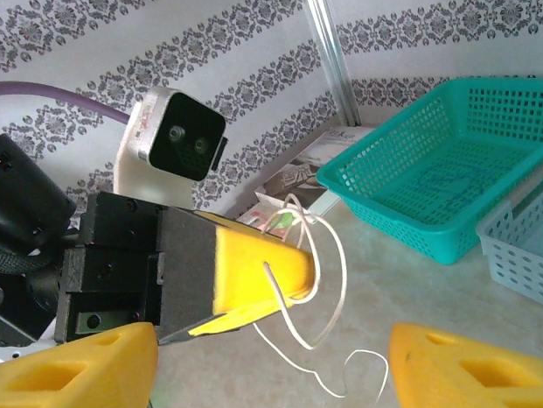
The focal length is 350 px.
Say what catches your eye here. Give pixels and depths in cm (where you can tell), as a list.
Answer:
- cables (344, 286)
- tabletop (337, 382): 39.5 cm

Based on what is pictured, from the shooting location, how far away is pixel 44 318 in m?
0.234

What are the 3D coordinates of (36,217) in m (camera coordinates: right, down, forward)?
(-0.133, 0.008, 0.193)

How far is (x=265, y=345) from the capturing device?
1.562 ft

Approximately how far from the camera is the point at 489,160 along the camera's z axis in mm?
580

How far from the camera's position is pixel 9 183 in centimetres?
18.4

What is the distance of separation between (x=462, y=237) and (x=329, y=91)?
1.903 ft

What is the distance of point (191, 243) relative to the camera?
0.470ft

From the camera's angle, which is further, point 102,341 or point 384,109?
point 384,109

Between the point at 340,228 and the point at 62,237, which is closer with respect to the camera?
the point at 62,237

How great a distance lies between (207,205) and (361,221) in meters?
0.365

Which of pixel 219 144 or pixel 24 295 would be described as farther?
pixel 24 295

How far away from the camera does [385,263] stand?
50.4cm

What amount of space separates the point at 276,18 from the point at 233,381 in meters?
0.715

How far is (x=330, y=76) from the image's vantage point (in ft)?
2.851

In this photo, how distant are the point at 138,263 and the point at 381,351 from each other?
343 millimetres

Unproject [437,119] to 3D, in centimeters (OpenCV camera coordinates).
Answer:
(31.2, -15.8, 64.4)

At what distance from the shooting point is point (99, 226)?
0.147 meters
